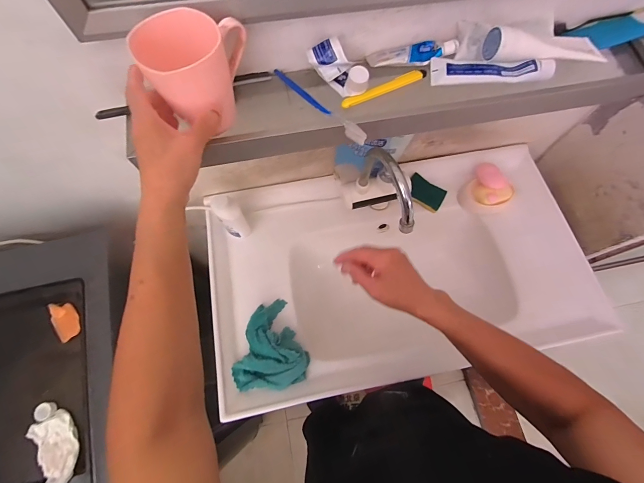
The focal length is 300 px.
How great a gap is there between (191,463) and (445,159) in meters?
0.75

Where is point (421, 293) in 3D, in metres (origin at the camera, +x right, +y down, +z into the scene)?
(0.132, 0.069, 0.397)

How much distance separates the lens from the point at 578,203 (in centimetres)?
72.4

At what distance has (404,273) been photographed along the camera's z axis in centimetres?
40.1

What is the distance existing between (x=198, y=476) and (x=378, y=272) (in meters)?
0.28

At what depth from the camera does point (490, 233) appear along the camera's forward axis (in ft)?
2.29

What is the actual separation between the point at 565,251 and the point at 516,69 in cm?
43.5

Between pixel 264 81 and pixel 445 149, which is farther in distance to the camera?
pixel 445 149

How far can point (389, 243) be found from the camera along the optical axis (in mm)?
744

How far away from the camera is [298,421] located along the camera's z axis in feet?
4.09

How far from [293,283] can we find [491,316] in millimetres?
452

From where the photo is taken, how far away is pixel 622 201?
0.63 m

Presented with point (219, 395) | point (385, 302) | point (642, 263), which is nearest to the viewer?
point (385, 302)

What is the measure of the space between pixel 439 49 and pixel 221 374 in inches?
25.79

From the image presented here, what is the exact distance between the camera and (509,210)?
70.3cm

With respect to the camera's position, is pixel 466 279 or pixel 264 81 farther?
pixel 466 279

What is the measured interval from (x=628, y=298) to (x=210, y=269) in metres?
1.73

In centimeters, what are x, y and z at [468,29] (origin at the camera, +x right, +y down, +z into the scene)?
(20.9, -30.0, 42.5)

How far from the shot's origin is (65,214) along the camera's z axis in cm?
71.9

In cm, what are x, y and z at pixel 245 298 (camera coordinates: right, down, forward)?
(-16.6, 12.4, 65.7)

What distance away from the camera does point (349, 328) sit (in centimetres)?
74.8

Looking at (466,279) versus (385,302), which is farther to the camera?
(466,279)

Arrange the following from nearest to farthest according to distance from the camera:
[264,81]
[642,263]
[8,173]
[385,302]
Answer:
1. [385,302]
2. [264,81]
3. [8,173]
4. [642,263]
